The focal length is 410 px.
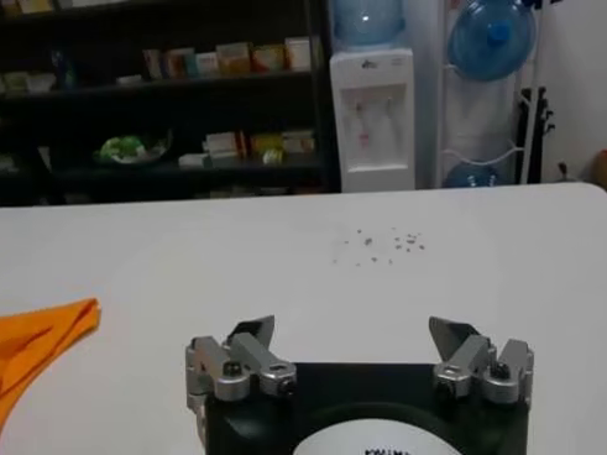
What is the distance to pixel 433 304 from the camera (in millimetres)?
408

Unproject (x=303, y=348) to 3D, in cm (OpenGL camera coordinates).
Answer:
(0.1, -11.4, -38.6)

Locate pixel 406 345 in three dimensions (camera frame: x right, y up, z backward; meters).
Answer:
(0.095, -0.109, -0.368)

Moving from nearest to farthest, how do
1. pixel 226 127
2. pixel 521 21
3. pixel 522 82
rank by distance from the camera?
pixel 521 21
pixel 522 82
pixel 226 127

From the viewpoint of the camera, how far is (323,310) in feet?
1.401

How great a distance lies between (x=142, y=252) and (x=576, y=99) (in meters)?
1.888

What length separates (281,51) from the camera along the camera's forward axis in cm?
174.6

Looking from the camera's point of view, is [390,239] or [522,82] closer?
[390,239]

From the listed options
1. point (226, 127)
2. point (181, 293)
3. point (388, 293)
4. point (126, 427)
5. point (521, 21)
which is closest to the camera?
point (126, 427)

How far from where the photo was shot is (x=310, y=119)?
1955mm

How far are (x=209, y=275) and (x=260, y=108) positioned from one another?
1.592m

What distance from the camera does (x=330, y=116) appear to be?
6.094 feet

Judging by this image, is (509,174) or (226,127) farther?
(226,127)

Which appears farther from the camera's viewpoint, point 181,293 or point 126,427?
point 181,293

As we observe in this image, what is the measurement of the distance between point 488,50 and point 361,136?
530 mm

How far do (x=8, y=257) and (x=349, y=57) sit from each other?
1209 millimetres

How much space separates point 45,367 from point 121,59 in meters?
1.966

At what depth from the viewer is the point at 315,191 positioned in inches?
80.58

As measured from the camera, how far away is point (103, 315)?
0.479 meters

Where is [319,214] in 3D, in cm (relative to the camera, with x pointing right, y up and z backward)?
(2.5, 1.9, -61.4)

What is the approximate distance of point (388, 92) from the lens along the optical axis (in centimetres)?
147.9

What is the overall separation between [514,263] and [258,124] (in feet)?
5.668

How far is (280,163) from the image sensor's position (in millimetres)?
1800
